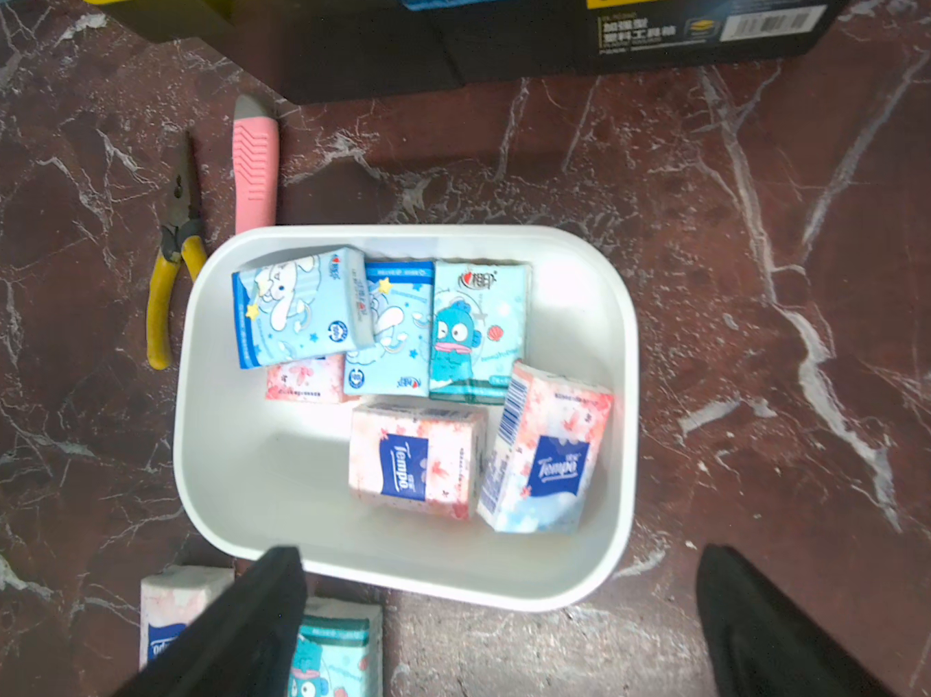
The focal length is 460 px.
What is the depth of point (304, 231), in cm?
24.9
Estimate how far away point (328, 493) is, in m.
0.299
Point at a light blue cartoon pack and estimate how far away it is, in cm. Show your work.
Position in the image: (300, 302)
Opposite edges: (234, 319), (366, 295)
Apparent size = sqrt((366 - 234)^2 + (319 - 295)^2) = 134 px
True size: about 7.6 cm
Depth = focal length * true size / apparent size = 460 * 7.6 / 134 = 26.1 cm
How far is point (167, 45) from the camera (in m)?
0.365
